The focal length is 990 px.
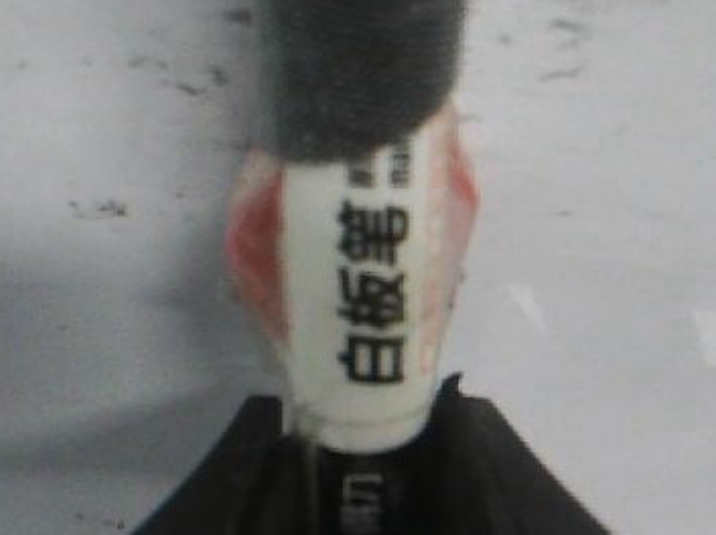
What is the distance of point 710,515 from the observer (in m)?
0.16

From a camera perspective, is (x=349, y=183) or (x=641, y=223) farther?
(x=641, y=223)

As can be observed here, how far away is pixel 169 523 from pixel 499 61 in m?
0.06

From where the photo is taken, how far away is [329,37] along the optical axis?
91 millimetres

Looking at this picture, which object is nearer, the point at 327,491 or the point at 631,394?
the point at 327,491

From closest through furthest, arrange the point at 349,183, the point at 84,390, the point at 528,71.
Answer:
the point at 349,183 < the point at 528,71 < the point at 84,390

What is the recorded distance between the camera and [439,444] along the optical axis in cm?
11.0

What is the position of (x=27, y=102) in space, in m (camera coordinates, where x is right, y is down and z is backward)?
(-0.039, -0.019, -0.117)

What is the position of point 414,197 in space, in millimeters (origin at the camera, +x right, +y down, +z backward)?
(5, -7, -96)

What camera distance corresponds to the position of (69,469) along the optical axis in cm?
15.1

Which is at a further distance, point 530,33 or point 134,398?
point 134,398

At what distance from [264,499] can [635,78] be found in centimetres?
6.4

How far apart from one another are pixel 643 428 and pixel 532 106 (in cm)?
5.6

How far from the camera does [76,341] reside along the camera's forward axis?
0.450 feet

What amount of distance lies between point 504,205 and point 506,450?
36mm

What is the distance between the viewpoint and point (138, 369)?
14.0 centimetres

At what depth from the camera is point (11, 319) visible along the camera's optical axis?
0.443ft

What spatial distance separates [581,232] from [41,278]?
71 millimetres

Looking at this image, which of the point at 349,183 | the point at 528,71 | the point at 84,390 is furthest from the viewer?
the point at 84,390

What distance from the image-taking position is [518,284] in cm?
13.3

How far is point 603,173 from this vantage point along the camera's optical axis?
12.3 centimetres

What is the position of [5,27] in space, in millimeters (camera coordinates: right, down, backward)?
(-40, -27, -112)

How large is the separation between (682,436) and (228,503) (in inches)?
3.26
